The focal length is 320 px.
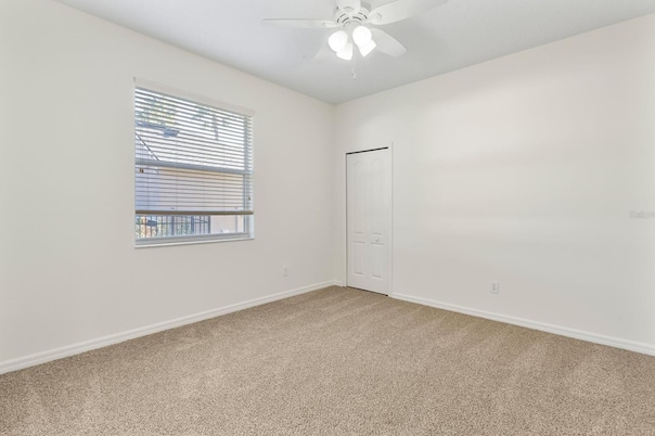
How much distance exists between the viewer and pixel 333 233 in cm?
482

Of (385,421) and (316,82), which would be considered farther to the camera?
(316,82)

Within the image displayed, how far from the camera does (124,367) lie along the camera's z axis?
2279 mm

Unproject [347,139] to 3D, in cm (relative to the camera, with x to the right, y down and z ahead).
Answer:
(28, -114, 462)

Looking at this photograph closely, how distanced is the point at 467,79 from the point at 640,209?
195 centimetres

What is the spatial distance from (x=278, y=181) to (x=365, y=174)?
1.24 meters

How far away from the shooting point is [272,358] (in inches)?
96.4

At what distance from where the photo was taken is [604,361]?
2450 mm

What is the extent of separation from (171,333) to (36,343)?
0.94 meters

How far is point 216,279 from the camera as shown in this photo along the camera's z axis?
3398mm

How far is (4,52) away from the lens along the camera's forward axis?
83.8 inches

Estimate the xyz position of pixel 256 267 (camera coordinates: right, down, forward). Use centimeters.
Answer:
(-85, 58, 379)

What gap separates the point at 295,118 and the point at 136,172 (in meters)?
2.10

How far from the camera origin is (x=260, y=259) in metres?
3.83

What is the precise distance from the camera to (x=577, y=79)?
2862 millimetres

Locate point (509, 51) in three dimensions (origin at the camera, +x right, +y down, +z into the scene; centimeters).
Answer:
(176, -162, 315)

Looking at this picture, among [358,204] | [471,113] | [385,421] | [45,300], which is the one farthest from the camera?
[358,204]

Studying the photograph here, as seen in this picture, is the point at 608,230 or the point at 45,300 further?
the point at 608,230

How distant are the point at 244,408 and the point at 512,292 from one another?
275 cm

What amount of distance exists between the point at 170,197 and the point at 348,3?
2.27m

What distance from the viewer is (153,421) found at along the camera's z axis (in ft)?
5.58

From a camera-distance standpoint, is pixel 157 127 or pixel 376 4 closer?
pixel 376 4

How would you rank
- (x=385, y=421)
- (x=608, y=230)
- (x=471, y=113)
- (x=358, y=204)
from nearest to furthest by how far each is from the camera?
1. (x=385, y=421)
2. (x=608, y=230)
3. (x=471, y=113)
4. (x=358, y=204)
